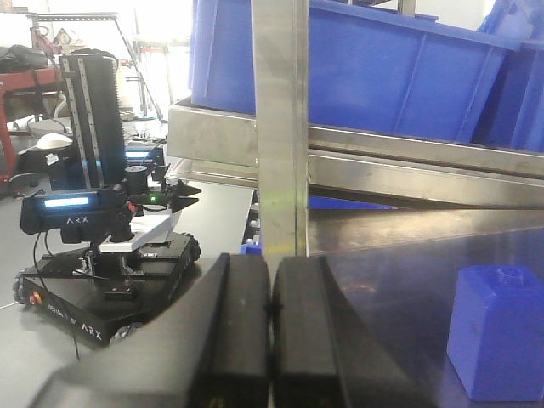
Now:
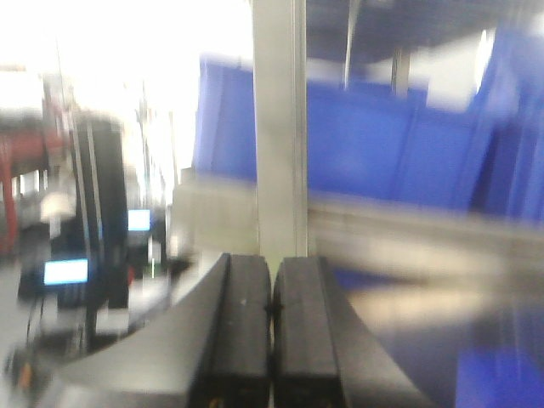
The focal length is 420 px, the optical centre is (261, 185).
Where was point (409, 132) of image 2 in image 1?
[417, 52]
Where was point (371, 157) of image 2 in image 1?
[376, 80]
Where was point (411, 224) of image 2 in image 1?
[415, 150]
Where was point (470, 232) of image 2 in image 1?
[475, 157]
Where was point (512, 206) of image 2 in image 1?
[519, 131]
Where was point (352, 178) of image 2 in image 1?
[355, 103]
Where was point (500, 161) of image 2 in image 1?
[510, 84]
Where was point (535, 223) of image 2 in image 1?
[542, 147]
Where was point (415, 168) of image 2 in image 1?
[421, 92]
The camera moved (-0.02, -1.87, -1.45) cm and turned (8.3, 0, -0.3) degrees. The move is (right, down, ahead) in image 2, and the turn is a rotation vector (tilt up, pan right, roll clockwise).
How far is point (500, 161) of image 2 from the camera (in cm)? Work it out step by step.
In image 1: (510, 84)
Lens distortion: small
Corrected for the turn = (510, 84) rotated by (-8.3, 0, 0.3) degrees = (505, 148)
Disparity in y = 148 − 161 = -13 px
Pixels from centre = 148 − 185 = -37 px
Depth = (focal length × move down − pixels from centre × move ahead) ÷ disparity = (420 × (-1.87) − (-37) × (-1.45)) ÷ (-13) = (-785.4 − 53.65) ÷ (-13) = -839.05 ÷ (-13) = 64.5 cm
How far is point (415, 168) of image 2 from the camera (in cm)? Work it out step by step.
In image 1: (421, 92)
Lens distortion: small
Corrected for the turn = (421, 92) rotated by (-8.3, 0, 0.3) degrees = (418, 155)
Disparity in y = 155 − 168 = -13 px
Pixels from centre = 155 − 185 = -30 px
Depth = (focal length × move down − pixels from centre × move ahead) ÷ disparity = (420 × (-1.87) − (-30) × (-1.45)) ÷ (-13) = (-785.4 − 43.5) ÷ (-13) = -828.9 ÷ (-13) = 63.8 cm
